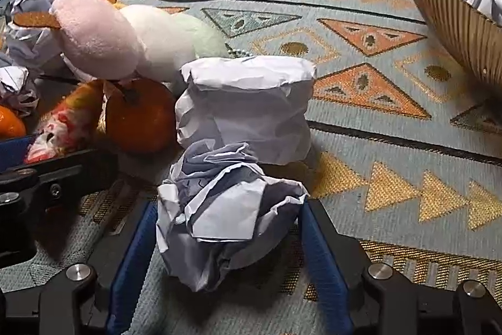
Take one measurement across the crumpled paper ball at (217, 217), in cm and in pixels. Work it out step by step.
True span ≈ 4.5 cm
Endpoints: (165, 179), (268, 254)
Apparent span = sqrt((268 - 165)^2 + (254 - 179)^2) = 127 px
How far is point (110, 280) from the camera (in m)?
0.07
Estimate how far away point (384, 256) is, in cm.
11.7
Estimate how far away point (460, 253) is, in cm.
10.9
